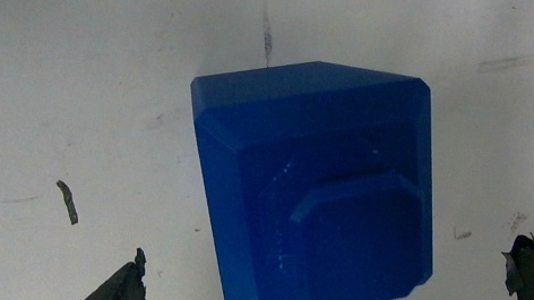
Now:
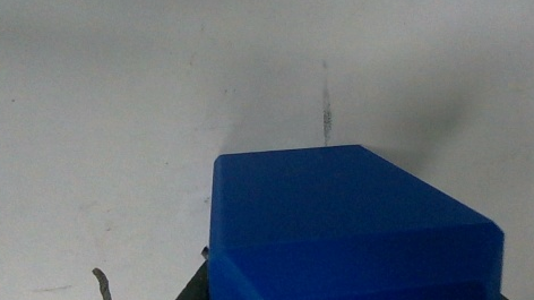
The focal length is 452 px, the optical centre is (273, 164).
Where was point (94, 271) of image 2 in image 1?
[58, 183]
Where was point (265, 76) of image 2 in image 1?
[208, 1]
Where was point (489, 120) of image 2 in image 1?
[419, 44]
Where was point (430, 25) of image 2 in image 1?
out of view
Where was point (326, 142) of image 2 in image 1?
[267, 64]
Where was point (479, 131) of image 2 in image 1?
[410, 55]
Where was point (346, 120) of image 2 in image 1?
[286, 43]
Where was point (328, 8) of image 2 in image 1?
out of view
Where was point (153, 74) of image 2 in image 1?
out of view
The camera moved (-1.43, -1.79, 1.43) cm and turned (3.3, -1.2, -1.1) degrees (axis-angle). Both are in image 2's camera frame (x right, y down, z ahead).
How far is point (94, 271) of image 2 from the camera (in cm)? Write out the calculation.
Match in image 1: (58, 183)
Lens distortion: small
With the camera's turn undone = (58, 183) rotated by (-3.3, 1.2, 1.1) degrees = (68, 205)
Parallax in y = 205 − 271 = -66 px
Pixels from centre = 205 − 164 = 41 px
Depth = (focal length × move down − pixels from centre × move ahead) / parallax = (452 × (-1.79) − 41 × 1.43) / (-66) = (-809.08 − 58.63) / (-66) = -867.71 / (-66) = 13.1 cm
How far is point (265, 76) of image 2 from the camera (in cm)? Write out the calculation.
Match in image 1: (208, 1)
Lens distortion: small
With the camera's turn undone = (208, 1) rotated by (-3.3, 1.2, 1.1) degrees = (222, 29)
Parallax in y = 29 − 76 = -47 px
Pixels from centre = 29 − 164 = -135 px
Depth = (focal length × move down − pixels from centre × move ahead) / parallax = (452 × (-1.79) − (-135) × 1.43) / (-47) = (-809.08 − (-193.05)) / (-47) = -616.03 / (-47) = 13.1 cm
